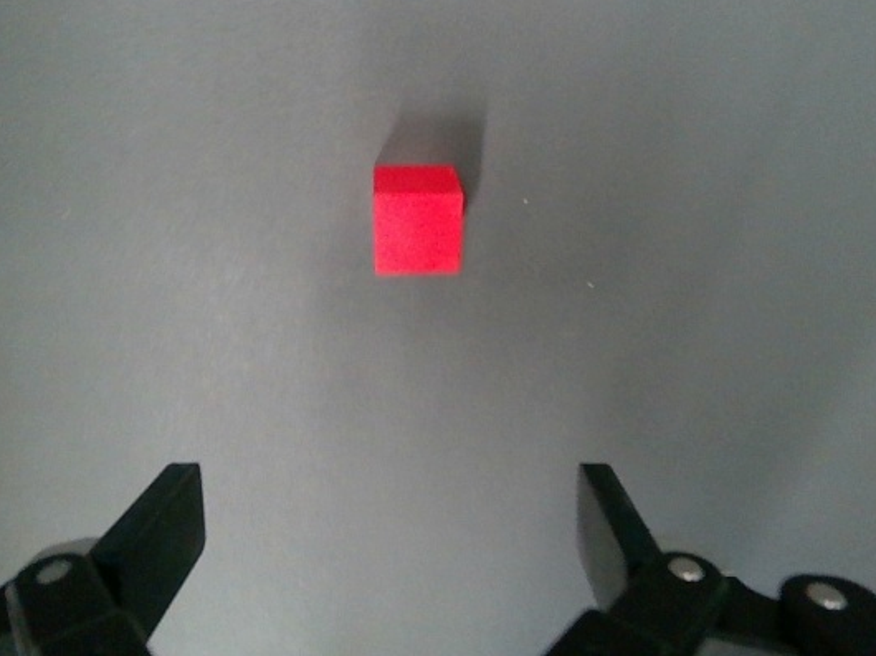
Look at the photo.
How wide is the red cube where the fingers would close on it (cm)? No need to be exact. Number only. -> 3
